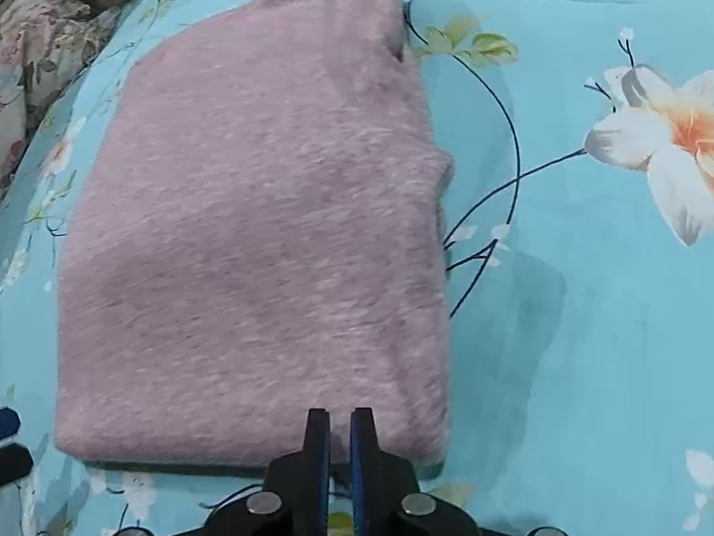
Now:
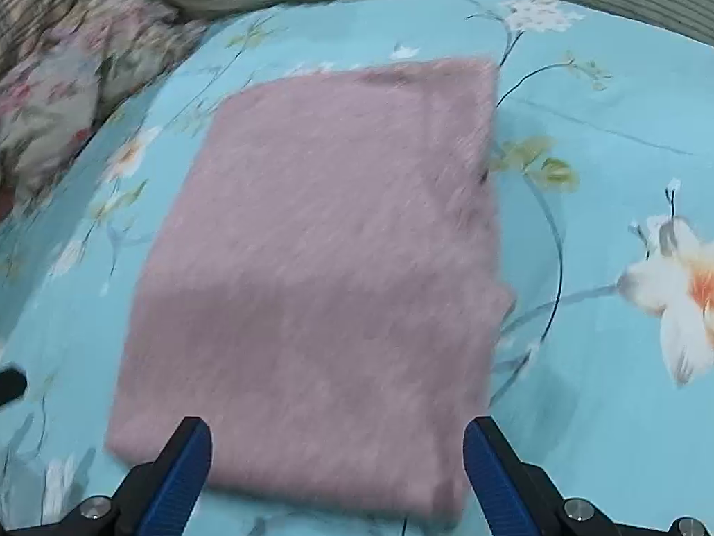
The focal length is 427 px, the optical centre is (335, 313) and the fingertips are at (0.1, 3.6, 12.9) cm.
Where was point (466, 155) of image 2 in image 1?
[368, 32]
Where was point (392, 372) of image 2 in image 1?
[321, 287]
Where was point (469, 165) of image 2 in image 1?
[374, 40]
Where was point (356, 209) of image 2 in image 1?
[259, 121]
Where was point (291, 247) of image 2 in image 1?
[195, 180]
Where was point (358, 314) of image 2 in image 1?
[272, 229]
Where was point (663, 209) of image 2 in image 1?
[620, 60]
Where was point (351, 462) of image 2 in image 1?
[292, 407]
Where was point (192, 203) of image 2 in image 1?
[103, 171]
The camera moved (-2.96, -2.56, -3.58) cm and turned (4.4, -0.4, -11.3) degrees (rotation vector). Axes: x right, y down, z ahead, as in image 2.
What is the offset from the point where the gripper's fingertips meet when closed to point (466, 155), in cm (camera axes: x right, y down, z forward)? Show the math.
Same point in image 1: (368, 32)
Lens distortion: too large to triangulate
Depth by eye ≈ 22.9 cm
Right of the camera ≈ 7.6 cm
Down from the camera ≈ -9.2 cm
From the fingertips = (right, down, depth) - fingertips = (7.6, -9.2, 22.9) - (0.1, 3.6, 12.9) = (7.5, -12.8, 10.0) cm
Is that point where the fingertips would close? no
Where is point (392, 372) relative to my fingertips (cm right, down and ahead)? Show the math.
Same point in image 1: (321, 287)
Lens distortion: small
Corrected for the turn = (321, 287) rotated by (-4.4, 0.4, 11.3) degrees = (326, 318)
Parallax in x = 326 - 392 = -66 px
Pixels from centre = 326 - 335 = -9 px
Depth = (focal length * move right - pixels from centre * move ahead) / parallax = (427 * (-2.96) - (-9) * (-3.58)) / (-66) = (-1263.92 - 32.22) / (-66) = -1296.14 / (-66) = 19.6 cm
Right of the camera = (x - centre x) * depth / focal length = (392 - 335) * 19.6 / 427 = 2.6 cm
Down from the camera = (y - centre y) * depth / focal length = (372 - 313) * 19.6 / 427 = 2.7 cm
From the fingertips = (right, down, depth) - fingertips = (2.6, 2.7, 19.6) - (0.1, 3.6, 12.9) = (2.5, -0.9, 6.7) cm
Is that point where the fingertips would close? no
